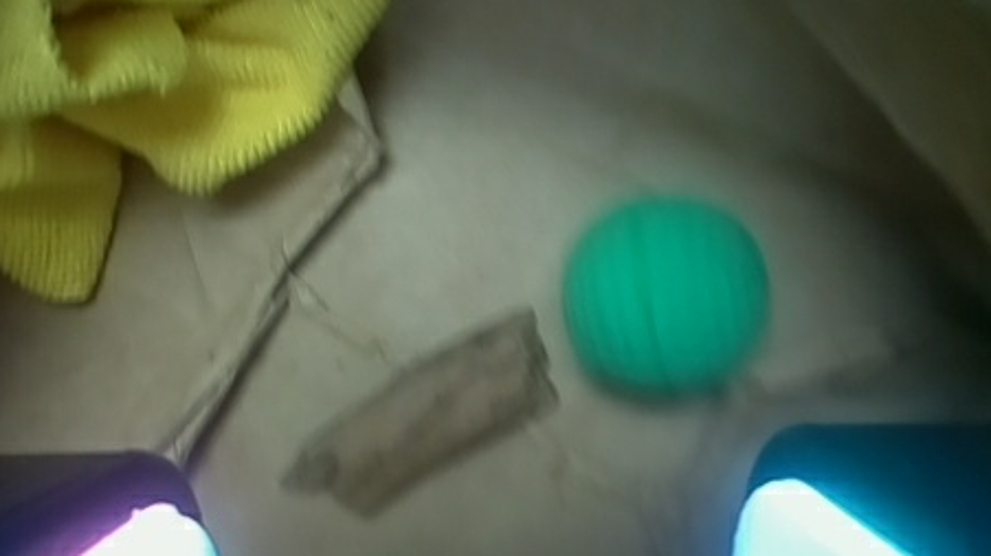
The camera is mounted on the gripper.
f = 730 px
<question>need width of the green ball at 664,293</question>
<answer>4.4 centimetres.</answer>
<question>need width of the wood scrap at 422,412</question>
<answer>2.3 centimetres.</answer>
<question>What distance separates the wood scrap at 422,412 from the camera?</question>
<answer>16.3 centimetres.</answer>
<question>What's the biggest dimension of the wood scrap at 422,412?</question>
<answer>6.5 centimetres.</answer>
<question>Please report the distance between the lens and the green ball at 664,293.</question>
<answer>15.5 centimetres.</answer>
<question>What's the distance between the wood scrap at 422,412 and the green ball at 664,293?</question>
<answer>5.9 centimetres.</answer>
